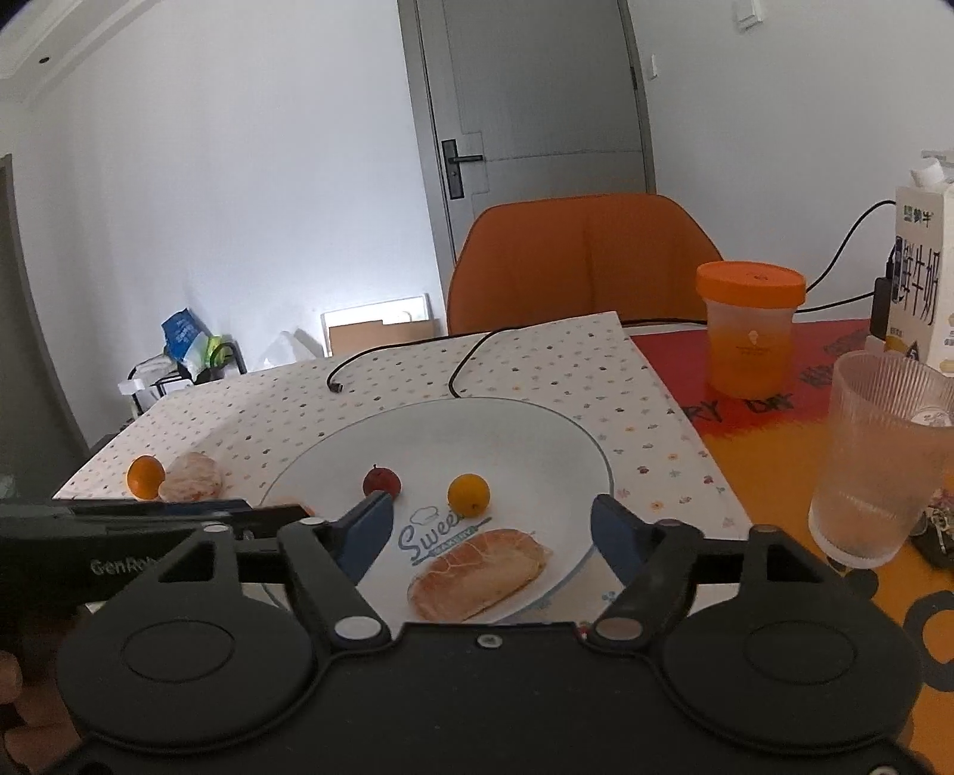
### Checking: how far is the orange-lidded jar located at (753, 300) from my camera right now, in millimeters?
303

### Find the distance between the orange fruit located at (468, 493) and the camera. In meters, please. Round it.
0.26

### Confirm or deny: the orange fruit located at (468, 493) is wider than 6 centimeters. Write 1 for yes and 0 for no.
0

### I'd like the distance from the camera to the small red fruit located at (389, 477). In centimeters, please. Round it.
28

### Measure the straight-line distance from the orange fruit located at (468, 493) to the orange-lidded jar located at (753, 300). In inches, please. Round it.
10

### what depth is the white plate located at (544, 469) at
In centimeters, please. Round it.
28

